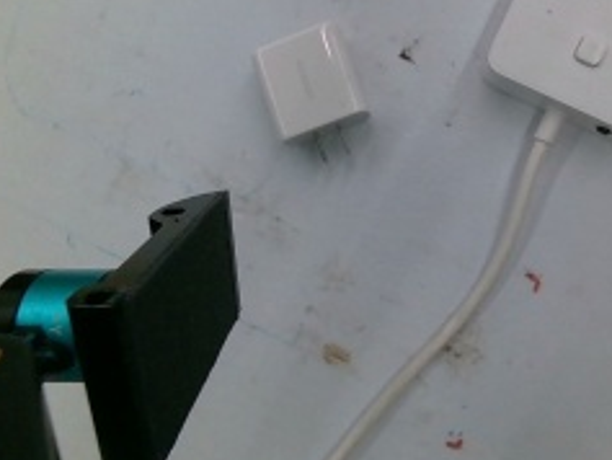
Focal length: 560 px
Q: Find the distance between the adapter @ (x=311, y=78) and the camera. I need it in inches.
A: 10.9
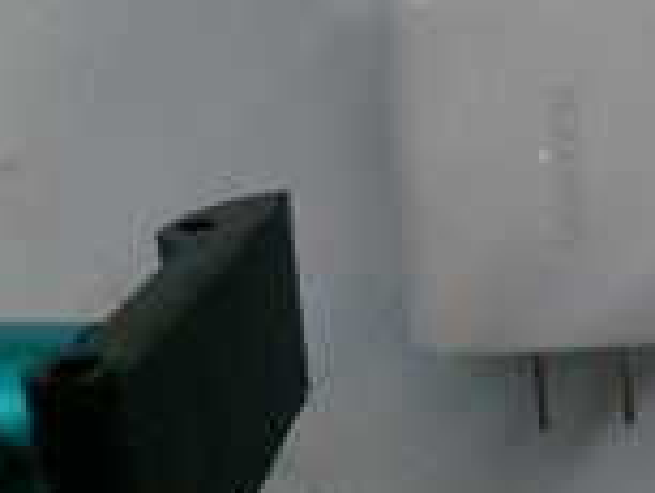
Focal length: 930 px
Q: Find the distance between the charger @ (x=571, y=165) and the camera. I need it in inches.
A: 4.6
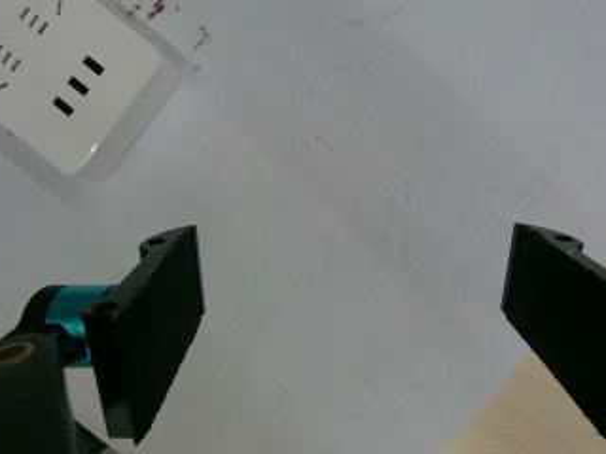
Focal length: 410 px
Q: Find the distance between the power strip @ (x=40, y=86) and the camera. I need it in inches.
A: 8.9
